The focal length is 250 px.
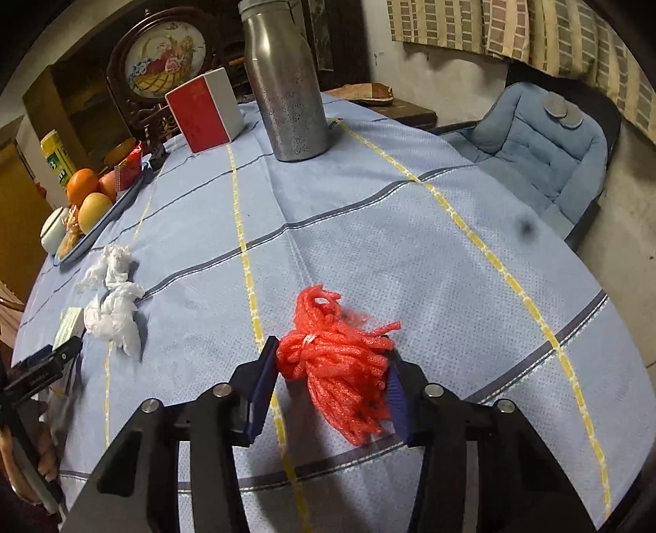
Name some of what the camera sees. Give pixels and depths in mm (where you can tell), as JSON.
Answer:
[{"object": "blue checked table", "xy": [410, 246], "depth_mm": 163}, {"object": "red foam net", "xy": [338, 361]}]

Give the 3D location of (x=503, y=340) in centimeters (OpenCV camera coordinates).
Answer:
(9.6, 3.5, 11.2)

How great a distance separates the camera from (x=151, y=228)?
0.862 feet

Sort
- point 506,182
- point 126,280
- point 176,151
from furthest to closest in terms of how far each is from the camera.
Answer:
point 506,182 > point 176,151 > point 126,280

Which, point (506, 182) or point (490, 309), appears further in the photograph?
point (506, 182)

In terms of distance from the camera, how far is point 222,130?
0.366 meters

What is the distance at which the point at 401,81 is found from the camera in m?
1.077

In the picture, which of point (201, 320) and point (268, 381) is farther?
point (201, 320)

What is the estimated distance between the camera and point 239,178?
27.7cm

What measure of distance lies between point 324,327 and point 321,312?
0.011m

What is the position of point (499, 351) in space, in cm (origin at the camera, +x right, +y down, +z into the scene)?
(9.2, 4.0, 11.0)

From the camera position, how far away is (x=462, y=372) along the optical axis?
0.110 m

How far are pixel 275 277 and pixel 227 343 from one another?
55 mm

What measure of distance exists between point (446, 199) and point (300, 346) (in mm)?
156

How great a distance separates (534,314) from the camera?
4.44 inches

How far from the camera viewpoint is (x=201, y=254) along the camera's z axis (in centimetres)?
20.4

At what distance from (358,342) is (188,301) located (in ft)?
0.457

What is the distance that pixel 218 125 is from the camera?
356mm
